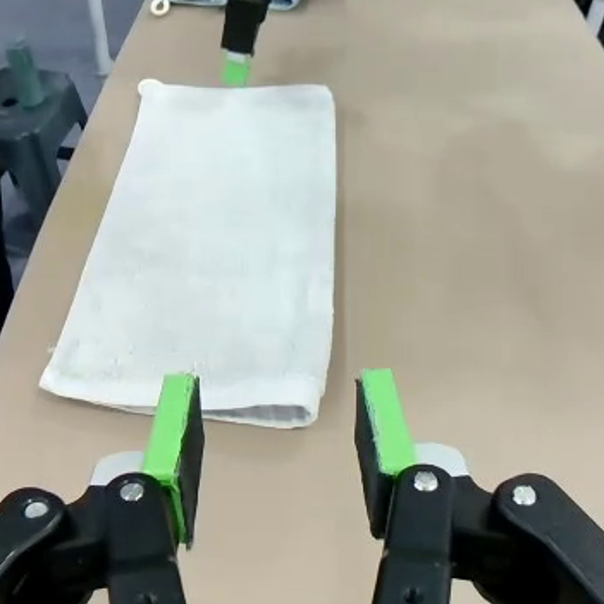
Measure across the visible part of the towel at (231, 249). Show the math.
Real size ≈ 18.9 cm
Endpoints: (97, 234), (333, 261)
Size in the image = sqrt((333 - 97)^2 + (261 - 234)^2) = 238 px
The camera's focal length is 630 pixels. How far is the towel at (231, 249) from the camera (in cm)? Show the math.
Depth = focal length * real size / size in the image = 630 * 18.9 / 238 = 50.0 cm
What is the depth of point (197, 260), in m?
0.474
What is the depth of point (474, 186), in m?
0.540
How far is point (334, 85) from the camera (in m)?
0.630
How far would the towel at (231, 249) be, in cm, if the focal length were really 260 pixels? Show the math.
Depth = focal length * real size / size in the image = 260 * 18.9 / 238 = 20.6 cm
